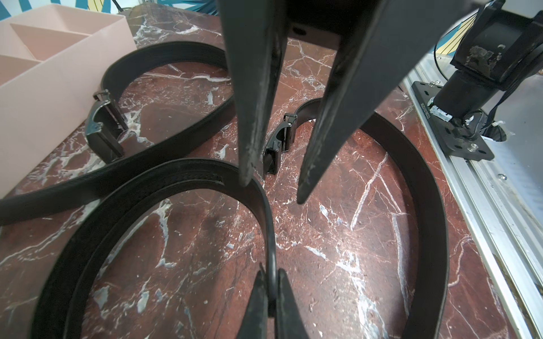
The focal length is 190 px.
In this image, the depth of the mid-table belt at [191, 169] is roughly 6.3 inches.
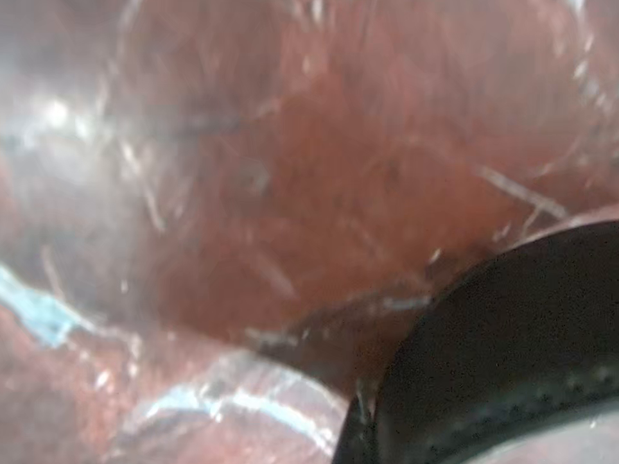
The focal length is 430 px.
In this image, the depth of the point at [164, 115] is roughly 2.7 inches.
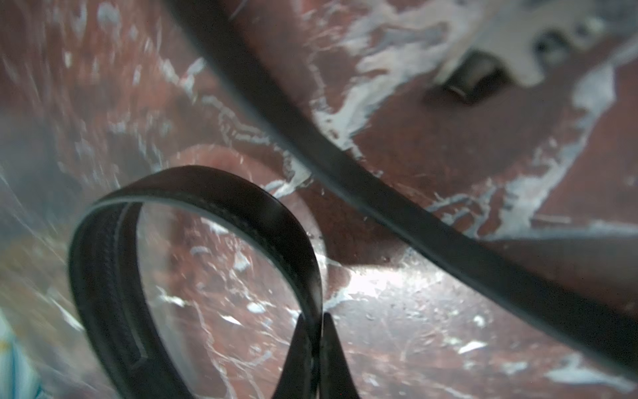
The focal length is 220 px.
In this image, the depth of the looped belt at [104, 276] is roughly 5.5 inches.
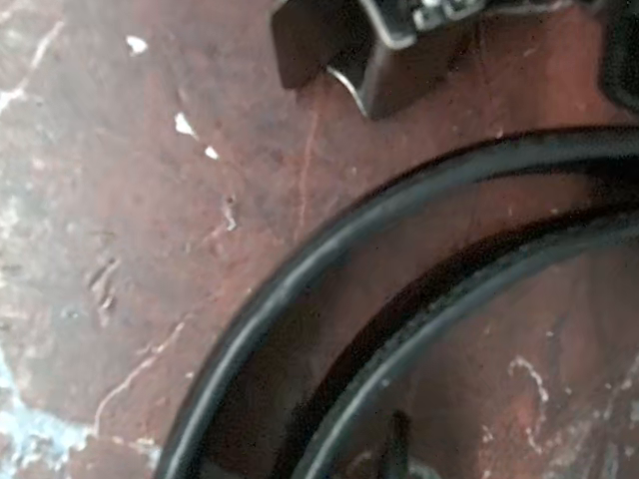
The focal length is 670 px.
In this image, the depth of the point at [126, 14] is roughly 4.8 inches.
